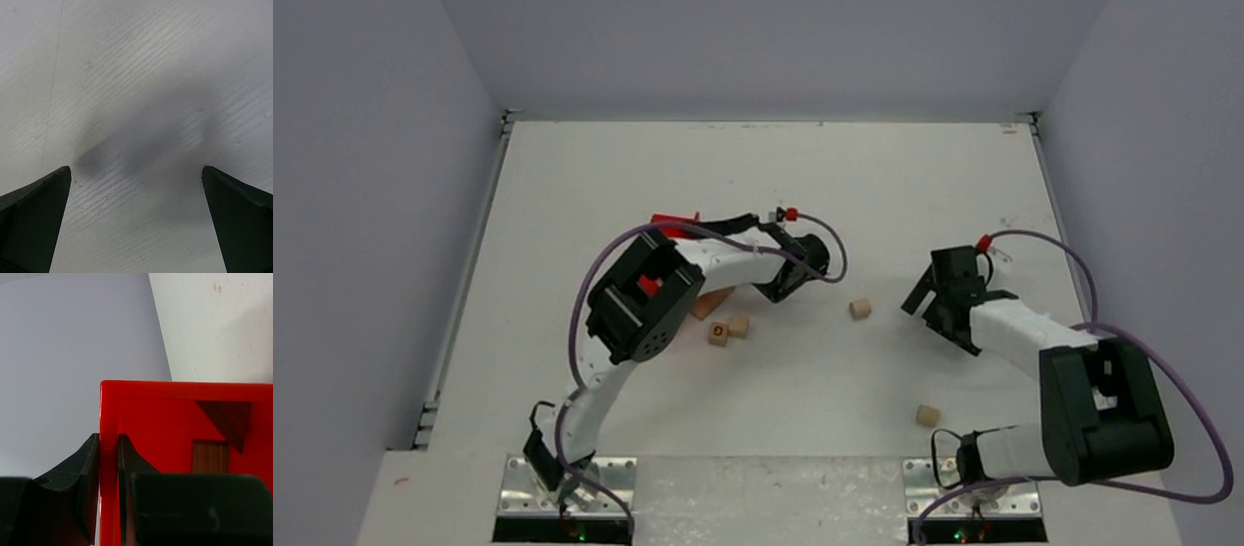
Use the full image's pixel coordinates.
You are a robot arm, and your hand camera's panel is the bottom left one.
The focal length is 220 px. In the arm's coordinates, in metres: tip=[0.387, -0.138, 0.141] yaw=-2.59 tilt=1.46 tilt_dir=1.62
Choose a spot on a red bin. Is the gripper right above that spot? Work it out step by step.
Red bin: at (190, 389)
Going straight down, the gripper lands at: (269, 414)
Gap right in the image: about -0.033 m
Gap up in the image: about 0.018 m
Image right, in the arm's axes = (cos(yaw), sin(yaw)) = (cos(-2.59), sin(-2.59)) = (-0.852, -0.524)
Image up, in the arm's axes = (-sin(yaw), cos(yaw)) = (0.524, -0.852)
Move = gap right * image right + gap up * image up = -0.033 * (-0.852, -0.524) + 0.018 * (0.524, -0.852) = (0.038, 0.002) m
New position = tip + move = (0.387, -0.138) + (0.038, 0.002) = (0.425, -0.136) m
Length of the move = sqrt(0.038^2 + 0.002^2) = 0.038 m
Lined up (within 0.02 m)? 0.038 >= 0.02, so no
